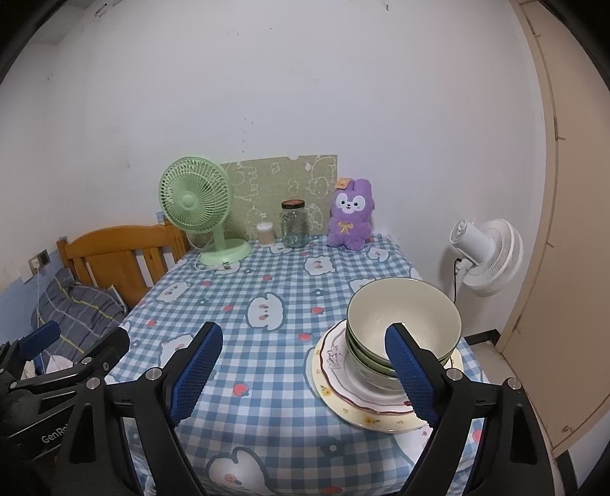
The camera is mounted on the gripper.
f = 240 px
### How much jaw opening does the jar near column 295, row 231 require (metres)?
0.081 m.

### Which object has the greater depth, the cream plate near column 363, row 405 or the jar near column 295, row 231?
The jar.

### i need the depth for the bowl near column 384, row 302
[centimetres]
26.9 cm.

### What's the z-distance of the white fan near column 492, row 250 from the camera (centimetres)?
59.4 cm.

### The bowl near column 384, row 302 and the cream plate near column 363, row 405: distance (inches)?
4.9 in.

